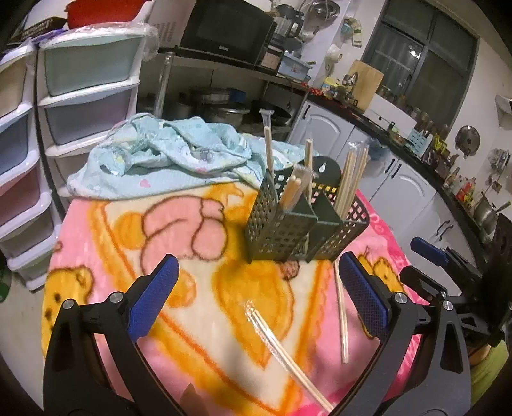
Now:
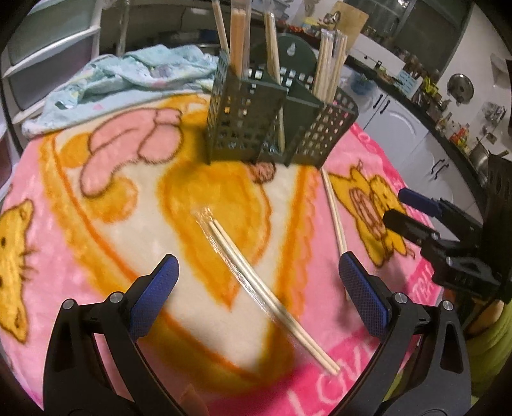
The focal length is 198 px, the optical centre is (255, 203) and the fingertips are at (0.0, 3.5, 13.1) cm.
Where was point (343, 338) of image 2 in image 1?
[338, 388]
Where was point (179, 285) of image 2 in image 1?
[230, 354]
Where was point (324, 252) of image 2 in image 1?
[330, 331]
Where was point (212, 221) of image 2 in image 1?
[254, 311]
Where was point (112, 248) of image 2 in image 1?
[179, 327]
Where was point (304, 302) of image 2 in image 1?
[312, 365]
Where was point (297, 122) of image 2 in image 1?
[320, 234]
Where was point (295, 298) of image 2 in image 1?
[306, 362]
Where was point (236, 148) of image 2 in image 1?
[271, 253]
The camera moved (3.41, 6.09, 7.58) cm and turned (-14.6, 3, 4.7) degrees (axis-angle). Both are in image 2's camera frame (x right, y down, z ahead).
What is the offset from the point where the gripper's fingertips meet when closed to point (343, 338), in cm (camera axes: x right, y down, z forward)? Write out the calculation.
In image 1: (338, 388)
Lens distortion: too large to triangulate
Depth by eye ≈ 14.6 cm
Right of the camera ≈ 8.6 cm
Down from the camera ≈ 13.2 cm
Offset = (right, down, depth) − fingertips = (8.6, 13.2, 14.6) − (0.0, 3.5, 13.1) = (8.6, 9.7, 1.5) cm
Between the fingers? no
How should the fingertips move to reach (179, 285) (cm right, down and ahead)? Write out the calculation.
In image 1: (230, 354)
Lens distortion: too large to triangulate
Depth by eye ≈ 13.9 cm
Right of the camera ≈ -6.1 cm
Down from the camera ≈ 6.5 cm
Offset = (right, down, depth) − fingertips = (-6.1, 6.5, 13.9) − (0.0, 3.5, 13.1) = (-6.1, 3.0, 0.8) cm
Between the fingers? no
